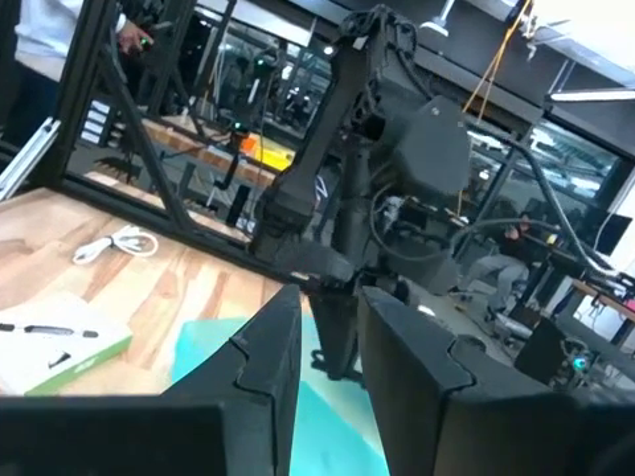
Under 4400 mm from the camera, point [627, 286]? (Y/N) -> Y
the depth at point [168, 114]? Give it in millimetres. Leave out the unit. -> 1926
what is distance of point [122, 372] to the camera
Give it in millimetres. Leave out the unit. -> 367
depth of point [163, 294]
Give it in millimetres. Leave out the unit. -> 521
